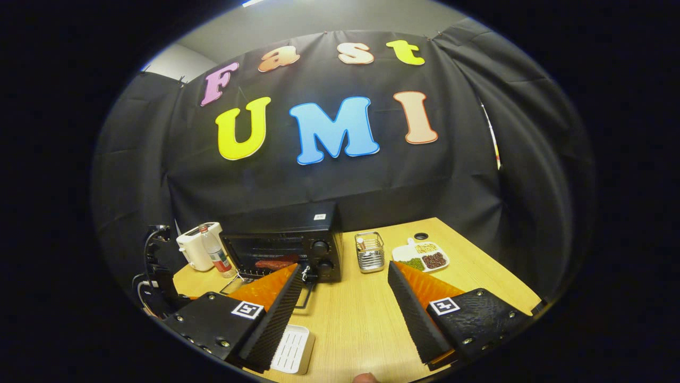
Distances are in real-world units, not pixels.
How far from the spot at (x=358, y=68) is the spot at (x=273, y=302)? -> 36.3 in
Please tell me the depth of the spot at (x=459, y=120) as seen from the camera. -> 23.6 in
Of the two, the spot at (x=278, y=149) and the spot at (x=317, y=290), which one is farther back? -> the spot at (x=278, y=149)
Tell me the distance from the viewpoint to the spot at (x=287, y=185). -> 28.1 in
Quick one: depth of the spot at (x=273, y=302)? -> 3.0 in
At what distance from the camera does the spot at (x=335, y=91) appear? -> 24.6 in
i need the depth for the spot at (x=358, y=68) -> 23.5 in
